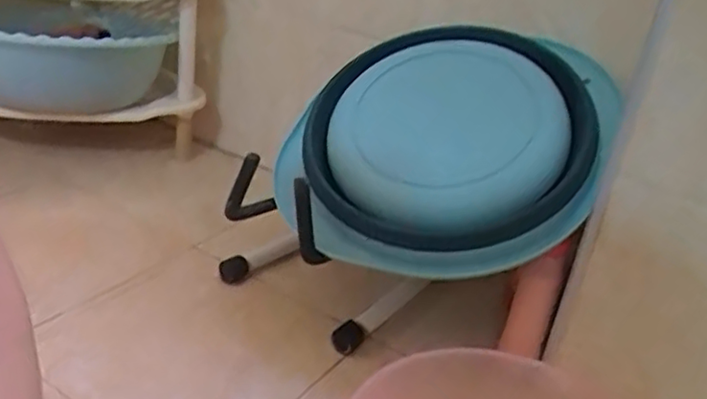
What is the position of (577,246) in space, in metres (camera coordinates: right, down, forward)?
(0.241, 0.051, 0.730)

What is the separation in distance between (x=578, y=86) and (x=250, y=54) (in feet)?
1.94

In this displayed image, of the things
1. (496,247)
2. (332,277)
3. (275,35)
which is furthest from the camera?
(275,35)

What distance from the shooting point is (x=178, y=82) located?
3.790ft

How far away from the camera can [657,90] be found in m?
0.57

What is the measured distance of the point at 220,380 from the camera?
0.77 m

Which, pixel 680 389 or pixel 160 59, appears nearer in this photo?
pixel 680 389

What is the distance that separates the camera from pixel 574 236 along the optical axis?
0.73 metres

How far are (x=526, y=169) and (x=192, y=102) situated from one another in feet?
2.06

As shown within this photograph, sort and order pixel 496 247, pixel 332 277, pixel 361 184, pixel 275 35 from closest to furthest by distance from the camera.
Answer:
pixel 496 247 → pixel 361 184 → pixel 332 277 → pixel 275 35

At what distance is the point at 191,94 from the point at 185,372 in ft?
1.80

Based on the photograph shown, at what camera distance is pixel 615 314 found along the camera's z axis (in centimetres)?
76.2

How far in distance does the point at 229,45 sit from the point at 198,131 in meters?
0.17

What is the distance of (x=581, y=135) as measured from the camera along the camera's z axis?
2.386 ft

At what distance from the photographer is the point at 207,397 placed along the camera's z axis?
748 millimetres

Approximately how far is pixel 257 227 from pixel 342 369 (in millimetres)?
288

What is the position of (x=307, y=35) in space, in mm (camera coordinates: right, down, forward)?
(-75, -265, 1093)

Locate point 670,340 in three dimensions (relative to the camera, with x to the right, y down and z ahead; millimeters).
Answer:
(337, 150, 720)

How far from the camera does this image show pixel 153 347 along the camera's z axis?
0.81 metres

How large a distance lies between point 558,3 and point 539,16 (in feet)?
0.12

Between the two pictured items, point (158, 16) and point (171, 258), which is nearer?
point (171, 258)

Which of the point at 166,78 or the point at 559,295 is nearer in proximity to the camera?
the point at 559,295

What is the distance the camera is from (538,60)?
31.53 inches
